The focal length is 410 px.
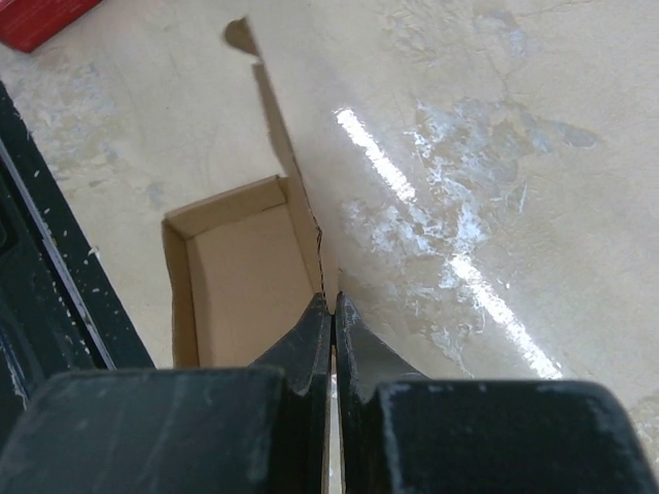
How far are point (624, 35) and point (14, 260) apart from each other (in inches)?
19.01

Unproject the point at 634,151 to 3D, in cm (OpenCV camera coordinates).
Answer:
(18.3, -6.3, 24.7)

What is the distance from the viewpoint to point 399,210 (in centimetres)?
27.4

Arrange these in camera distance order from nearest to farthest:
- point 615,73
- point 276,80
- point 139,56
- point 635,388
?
1. point 635,388
2. point 615,73
3. point 276,80
4. point 139,56

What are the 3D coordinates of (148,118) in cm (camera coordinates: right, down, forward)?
(-15.5, -11.0, 33.0)

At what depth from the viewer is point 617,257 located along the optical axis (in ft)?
0.79

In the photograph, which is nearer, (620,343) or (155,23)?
(620,343)

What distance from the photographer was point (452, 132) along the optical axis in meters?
0.27

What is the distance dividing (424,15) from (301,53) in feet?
0.31

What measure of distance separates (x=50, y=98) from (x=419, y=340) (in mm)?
376

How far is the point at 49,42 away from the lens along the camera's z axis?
1.195ft

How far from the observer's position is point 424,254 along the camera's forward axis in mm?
267

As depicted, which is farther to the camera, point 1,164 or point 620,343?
point 1,164

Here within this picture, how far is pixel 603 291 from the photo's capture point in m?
0.24

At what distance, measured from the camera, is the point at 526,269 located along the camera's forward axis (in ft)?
0.82

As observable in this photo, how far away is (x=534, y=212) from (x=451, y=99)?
0.312 ft

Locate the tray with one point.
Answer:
[242,278]

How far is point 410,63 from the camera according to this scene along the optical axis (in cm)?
28.7
